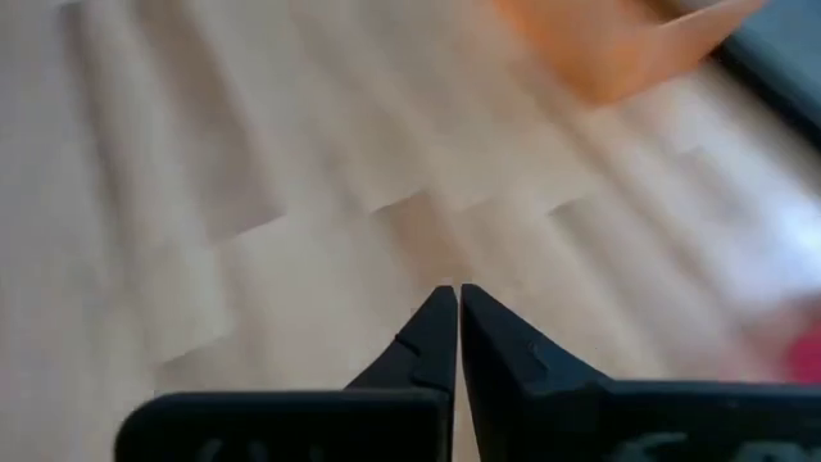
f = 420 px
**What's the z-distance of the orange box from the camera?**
Approx. 9.3 inches.

